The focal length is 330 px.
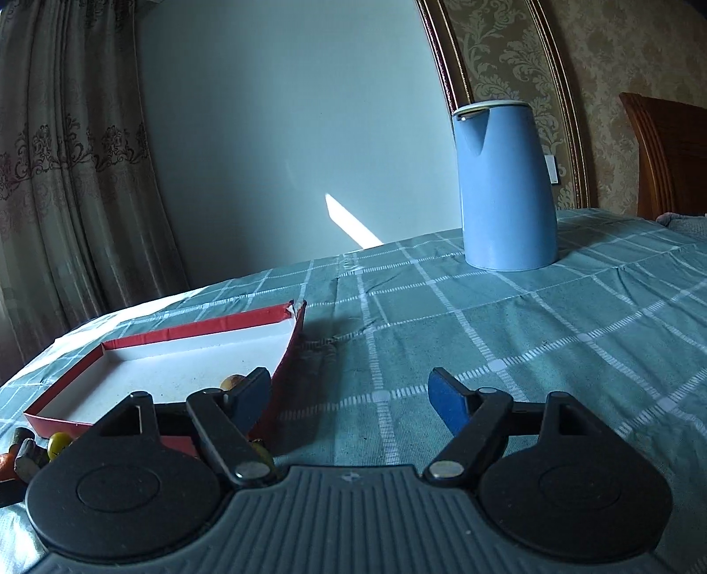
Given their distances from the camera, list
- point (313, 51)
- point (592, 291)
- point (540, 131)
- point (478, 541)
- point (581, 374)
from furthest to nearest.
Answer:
1. point (313, 51)
2. point (540, 131)
3. point (592, 291)
4. point (581, 374)
5. point (478, 541)

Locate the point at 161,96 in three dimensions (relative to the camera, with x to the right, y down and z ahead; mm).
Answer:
(-842, -882, 1099)

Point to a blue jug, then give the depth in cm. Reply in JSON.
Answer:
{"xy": [506, 186], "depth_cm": 37.3}

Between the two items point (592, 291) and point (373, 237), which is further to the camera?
point (373, 237)

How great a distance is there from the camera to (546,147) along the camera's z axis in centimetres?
79.9

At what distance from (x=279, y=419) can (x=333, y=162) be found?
39.54 inches

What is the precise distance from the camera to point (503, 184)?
374mm

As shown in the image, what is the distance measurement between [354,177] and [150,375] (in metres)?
0.927

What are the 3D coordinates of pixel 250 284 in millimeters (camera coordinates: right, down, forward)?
(-193, -19, 621)

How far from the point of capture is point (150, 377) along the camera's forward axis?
325 millimetres

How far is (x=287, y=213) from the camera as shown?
3.867 ft

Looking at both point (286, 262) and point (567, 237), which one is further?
point (286, 262)

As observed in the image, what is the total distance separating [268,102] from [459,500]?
4.203 feet

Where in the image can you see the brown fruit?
(232, 380)

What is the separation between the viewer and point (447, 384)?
112mm

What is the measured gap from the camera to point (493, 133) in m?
0.355

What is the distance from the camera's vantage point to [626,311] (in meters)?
0.237

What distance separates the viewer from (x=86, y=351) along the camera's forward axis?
0.464m

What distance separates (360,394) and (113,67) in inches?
64.37
